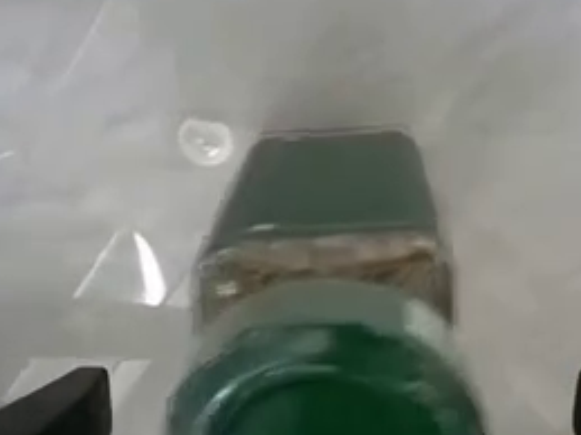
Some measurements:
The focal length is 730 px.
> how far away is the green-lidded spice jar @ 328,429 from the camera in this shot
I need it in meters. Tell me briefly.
The green-lidded spice jar @ 328,429 lies at roughly 0.094m from the camera.
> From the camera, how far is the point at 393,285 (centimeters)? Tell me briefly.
The z-distance from the camera to the point at 393,285 is 11.5cm.
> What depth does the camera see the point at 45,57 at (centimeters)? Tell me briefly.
In this image, the depth of the point at 45,57 is roughly 18.7cm.
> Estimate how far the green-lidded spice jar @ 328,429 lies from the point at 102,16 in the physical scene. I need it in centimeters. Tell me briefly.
The distance separating the point at 102,16 and the green-lidded spice jar @ 328,429 is roughly 12.9cm.
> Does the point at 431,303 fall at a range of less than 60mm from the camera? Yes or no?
no
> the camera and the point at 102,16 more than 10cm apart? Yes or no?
yes
